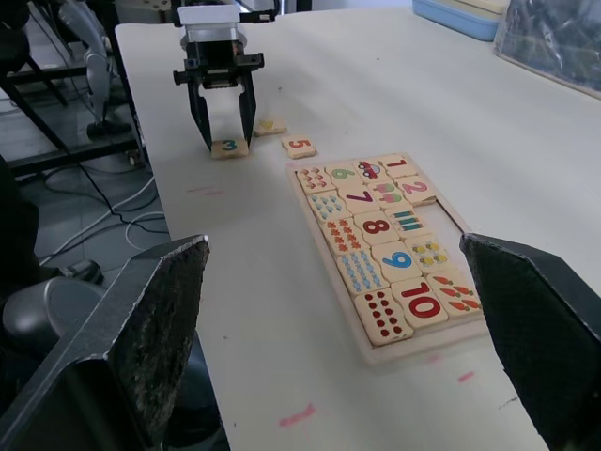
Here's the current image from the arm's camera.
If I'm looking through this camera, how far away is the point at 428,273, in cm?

25.9 cm

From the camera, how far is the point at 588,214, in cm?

31.6 cm

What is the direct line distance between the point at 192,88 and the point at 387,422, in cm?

31.7 cm

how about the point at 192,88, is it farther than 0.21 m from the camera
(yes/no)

Yes

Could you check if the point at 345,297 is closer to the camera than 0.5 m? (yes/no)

Yes

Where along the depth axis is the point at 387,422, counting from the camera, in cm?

19.0 cm

